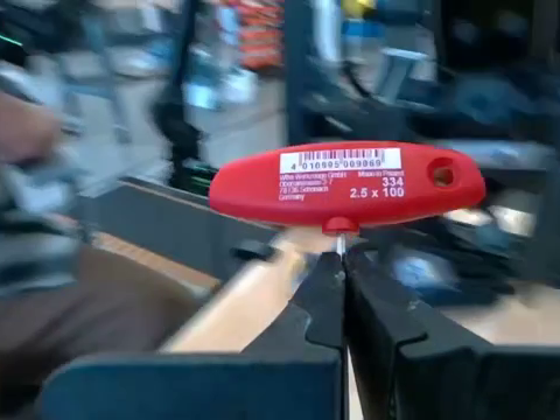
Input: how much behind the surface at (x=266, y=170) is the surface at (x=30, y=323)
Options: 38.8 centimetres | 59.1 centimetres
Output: 38.8 centimetres
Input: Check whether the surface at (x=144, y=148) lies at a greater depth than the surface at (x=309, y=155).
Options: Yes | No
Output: Yes
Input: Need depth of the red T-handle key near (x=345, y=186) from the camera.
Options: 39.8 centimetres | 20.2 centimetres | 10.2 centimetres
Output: 10.2 centimetres
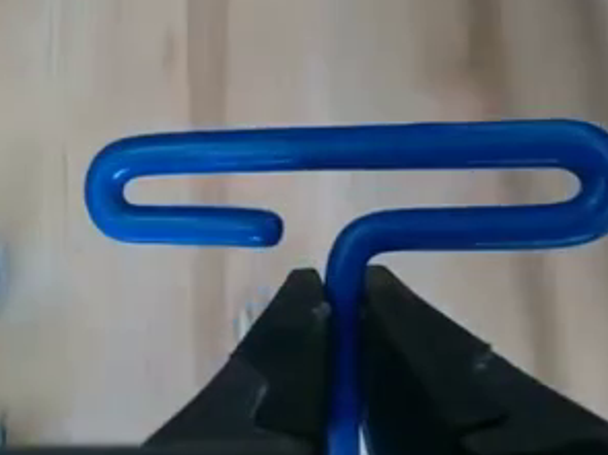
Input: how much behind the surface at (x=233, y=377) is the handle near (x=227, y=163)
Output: 2.7 centimetres
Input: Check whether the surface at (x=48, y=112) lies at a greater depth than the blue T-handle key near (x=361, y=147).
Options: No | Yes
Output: Yes
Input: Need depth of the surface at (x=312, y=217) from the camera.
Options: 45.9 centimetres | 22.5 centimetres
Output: 22.5 centimetres
